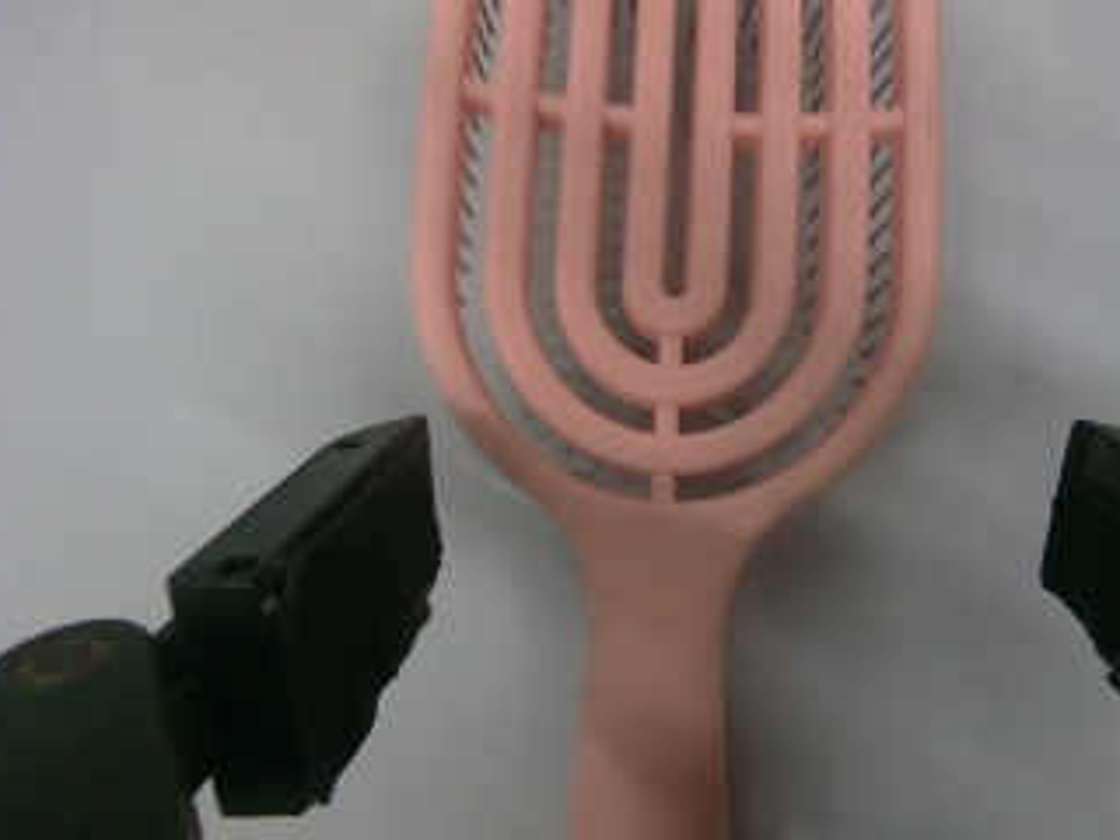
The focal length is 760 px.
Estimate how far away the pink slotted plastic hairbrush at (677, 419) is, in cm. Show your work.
Real size ≈ 6.0 cm
Opposite edges: (460, 419), (890, 419)
Size in pixels = 890 - 460 = 430 px
Depth = focal length × real size / size in pixels = 760 × 6.0 / 430 = 10.6 cm
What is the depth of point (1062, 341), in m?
0.142
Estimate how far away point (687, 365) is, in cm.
10.9
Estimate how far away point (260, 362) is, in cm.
13.5
